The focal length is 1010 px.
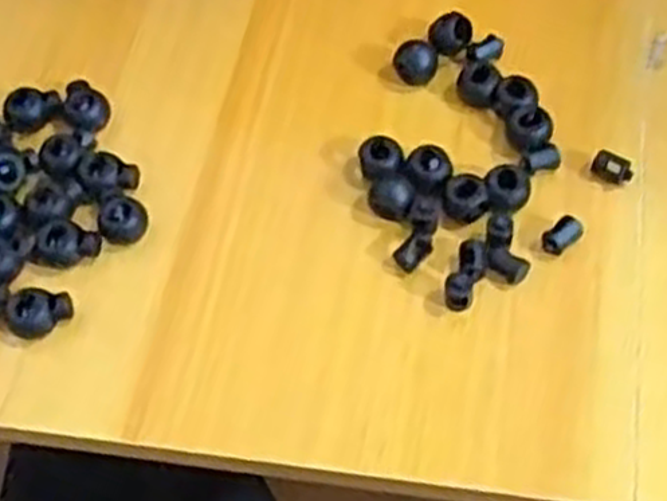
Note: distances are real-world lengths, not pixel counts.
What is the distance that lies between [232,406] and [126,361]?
0.043 m

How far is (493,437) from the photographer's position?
0.327 metres

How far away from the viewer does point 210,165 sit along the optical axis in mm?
395

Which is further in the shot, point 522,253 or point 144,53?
point 144,53

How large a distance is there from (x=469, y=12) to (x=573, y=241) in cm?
11.9

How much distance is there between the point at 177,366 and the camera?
35.1 centimetres

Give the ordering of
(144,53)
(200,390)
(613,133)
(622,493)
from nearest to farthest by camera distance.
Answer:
(622,493)
(200,390)
(613,133)
(144,53)

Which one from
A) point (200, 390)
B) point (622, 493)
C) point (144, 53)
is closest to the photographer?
point (622, 493)

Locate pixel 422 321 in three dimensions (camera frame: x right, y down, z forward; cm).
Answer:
(3.1, 2.5, 35.1)

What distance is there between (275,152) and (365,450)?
0.417ft

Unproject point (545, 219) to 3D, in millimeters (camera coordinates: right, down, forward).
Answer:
(77, -11, 364)

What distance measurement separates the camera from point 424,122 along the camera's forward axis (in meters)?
0.395

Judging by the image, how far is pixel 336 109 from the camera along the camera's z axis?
1.323 ft

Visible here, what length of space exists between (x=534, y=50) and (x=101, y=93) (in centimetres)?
17.6

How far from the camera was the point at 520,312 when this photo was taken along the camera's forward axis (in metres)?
0.348

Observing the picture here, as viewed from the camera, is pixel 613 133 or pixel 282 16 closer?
pixel 613 133

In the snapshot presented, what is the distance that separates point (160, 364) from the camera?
35.2 cm

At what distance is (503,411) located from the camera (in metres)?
0.331

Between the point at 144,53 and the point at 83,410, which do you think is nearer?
the point at 83,410

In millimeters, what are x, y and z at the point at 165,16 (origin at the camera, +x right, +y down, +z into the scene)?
(-72, -100, 439)

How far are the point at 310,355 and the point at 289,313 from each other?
0.019 m

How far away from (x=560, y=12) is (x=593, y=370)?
0.530ft

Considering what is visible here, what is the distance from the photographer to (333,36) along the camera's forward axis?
0.424m
